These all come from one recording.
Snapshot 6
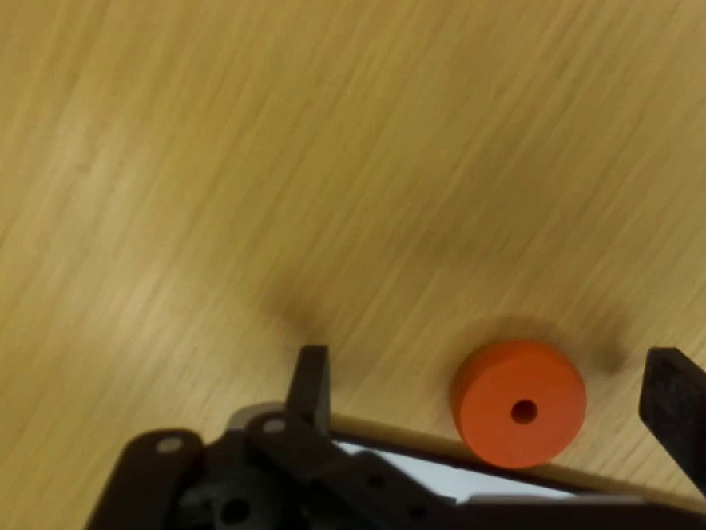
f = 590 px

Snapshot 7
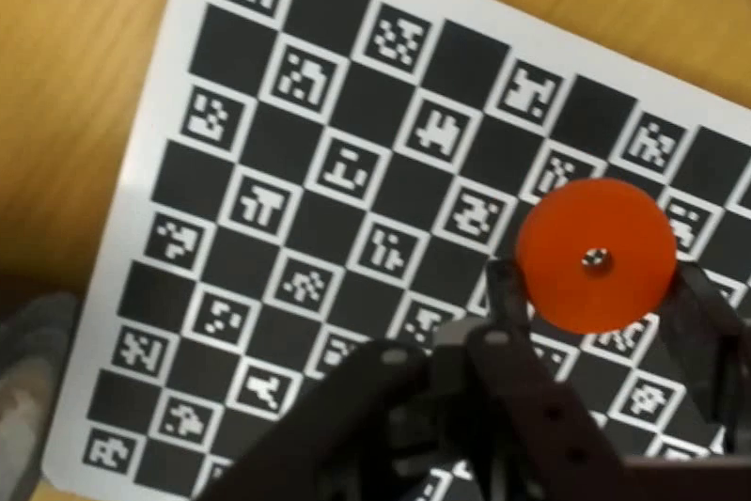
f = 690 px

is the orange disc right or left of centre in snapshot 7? Right.
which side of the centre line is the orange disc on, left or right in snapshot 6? Right.
